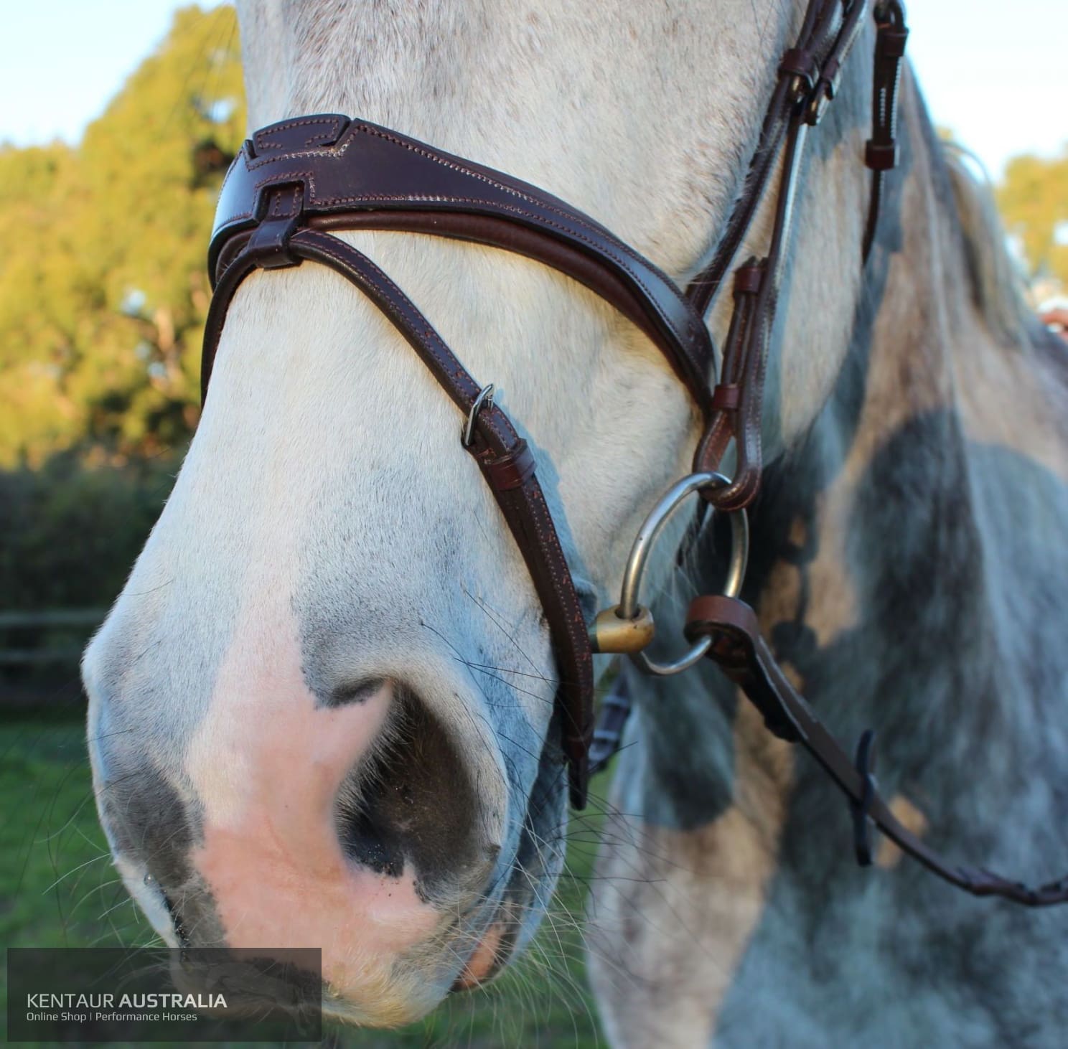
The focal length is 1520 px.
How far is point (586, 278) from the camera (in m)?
0.513
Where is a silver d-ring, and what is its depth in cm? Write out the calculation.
Location: (644, 556)
Edge pixels: (648, 671), (706, 473)
Size in the image = sqrt((706 - 648)^2 + (671 - 473)^2) = 206 px
True size ≈ 7.3 cm
Distance = focal length * true size / size in the image = 1520 * 7.3 / 206 = 53.9 cm
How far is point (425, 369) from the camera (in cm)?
48.7
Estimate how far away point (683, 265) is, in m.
0.544
